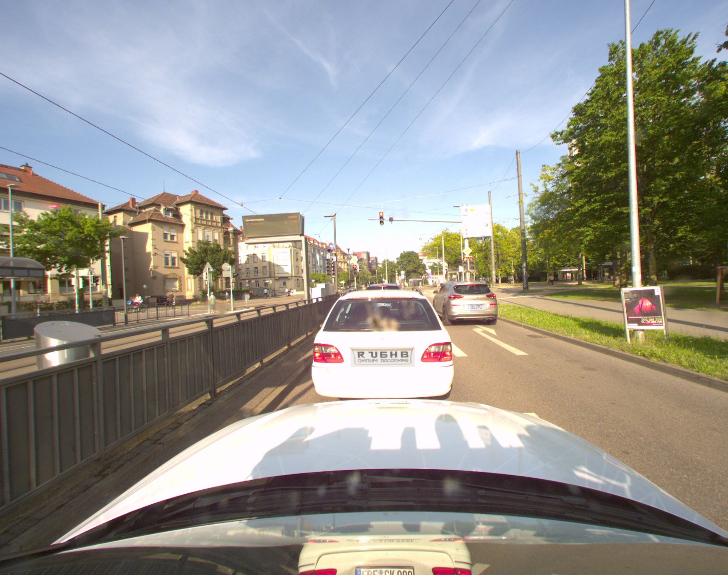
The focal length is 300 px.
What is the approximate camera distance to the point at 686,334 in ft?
20.3

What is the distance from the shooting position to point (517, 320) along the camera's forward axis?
1089 centimetres

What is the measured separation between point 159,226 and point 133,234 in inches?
183

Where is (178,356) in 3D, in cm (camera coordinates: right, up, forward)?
(-190, -71, 327)

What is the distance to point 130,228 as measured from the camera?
1895 inches

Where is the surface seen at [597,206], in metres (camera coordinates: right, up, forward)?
(10.97, 3.75, 13.50)

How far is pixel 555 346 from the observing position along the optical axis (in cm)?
700

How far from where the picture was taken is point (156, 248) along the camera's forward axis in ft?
153

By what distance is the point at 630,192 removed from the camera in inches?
245

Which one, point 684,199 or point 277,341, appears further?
point 684,199

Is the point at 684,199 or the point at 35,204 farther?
the point at 35,204

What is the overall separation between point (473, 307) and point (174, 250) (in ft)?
167

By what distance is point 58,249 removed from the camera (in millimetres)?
29712

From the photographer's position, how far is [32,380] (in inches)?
255

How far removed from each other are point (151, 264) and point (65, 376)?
153ft

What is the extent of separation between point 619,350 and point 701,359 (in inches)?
49.8

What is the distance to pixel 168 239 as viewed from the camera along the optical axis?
157ft

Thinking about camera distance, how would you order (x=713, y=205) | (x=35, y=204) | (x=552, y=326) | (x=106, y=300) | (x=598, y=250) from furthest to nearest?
(x=35, y=204), (x=106, y=300), (x=598, y=250), (x=713, y=205), (x=552, y=326)

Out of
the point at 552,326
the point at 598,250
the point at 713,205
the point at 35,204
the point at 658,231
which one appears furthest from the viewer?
the point at 35,204

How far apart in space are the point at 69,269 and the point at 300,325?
35254 millimetres

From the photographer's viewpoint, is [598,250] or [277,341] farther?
[598,250]

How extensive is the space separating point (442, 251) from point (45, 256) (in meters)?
67.6

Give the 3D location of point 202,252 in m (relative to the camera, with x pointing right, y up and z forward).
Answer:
(-21.51, 4.64, 42.08)
